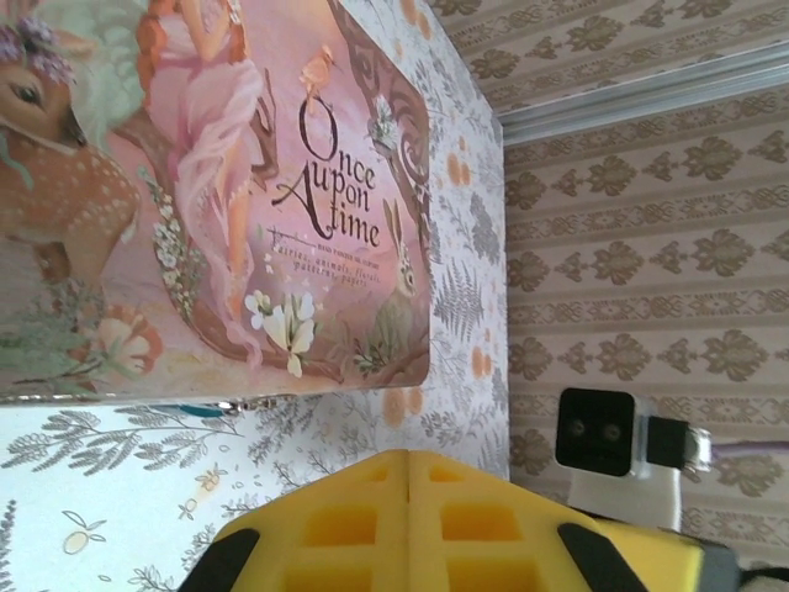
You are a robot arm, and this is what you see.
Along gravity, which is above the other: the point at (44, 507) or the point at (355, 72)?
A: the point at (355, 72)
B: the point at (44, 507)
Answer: A
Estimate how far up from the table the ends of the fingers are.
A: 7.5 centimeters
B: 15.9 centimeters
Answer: B
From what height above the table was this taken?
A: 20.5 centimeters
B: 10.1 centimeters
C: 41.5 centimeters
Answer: A
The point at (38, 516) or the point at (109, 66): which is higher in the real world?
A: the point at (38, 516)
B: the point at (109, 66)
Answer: B
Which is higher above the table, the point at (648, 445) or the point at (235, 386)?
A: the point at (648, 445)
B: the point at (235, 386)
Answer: A
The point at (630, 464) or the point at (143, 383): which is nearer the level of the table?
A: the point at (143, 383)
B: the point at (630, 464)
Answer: A
